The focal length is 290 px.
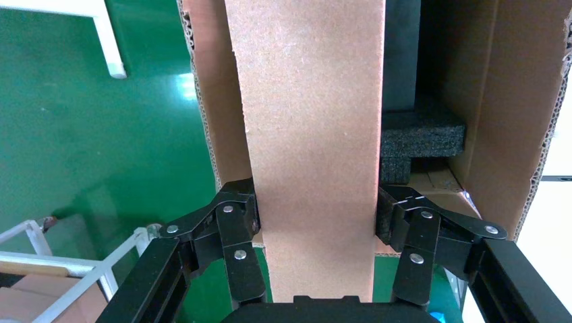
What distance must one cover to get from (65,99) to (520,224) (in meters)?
2.025

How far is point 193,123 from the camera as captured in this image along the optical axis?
1.519 meters

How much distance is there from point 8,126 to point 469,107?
2408 millimetres

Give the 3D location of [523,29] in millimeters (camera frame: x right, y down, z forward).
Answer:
(200, -115, 246)

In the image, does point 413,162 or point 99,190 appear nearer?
point 413,162

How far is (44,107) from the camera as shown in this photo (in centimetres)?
166.6

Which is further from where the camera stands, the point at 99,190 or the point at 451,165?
the point at 99,190

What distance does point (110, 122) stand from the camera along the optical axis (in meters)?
1.628

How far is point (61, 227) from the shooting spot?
6.928 ft

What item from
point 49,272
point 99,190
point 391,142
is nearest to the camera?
point 391,142

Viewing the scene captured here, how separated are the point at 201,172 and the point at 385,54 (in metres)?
1.387

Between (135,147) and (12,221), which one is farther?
(12,221)

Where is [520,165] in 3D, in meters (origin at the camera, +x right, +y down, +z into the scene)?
(0.204, 0.001, 0.253)

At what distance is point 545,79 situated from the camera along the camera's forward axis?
0.719 ft

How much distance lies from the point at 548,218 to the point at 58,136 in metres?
2.215

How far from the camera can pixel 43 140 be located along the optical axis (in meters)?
1.781

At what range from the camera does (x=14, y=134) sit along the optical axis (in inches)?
70.98

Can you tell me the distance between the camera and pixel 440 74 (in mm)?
440

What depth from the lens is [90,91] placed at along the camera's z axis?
156.4cm

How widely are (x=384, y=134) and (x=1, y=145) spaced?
2453 mm

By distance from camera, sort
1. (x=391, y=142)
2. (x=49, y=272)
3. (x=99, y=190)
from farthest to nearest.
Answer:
(x=99, y=190) > (x=49, y=272) > (x=391, y=142)

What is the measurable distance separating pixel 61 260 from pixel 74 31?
1.101m

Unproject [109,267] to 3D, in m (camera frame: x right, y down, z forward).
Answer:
(-0.763, 0.443, 1.253)
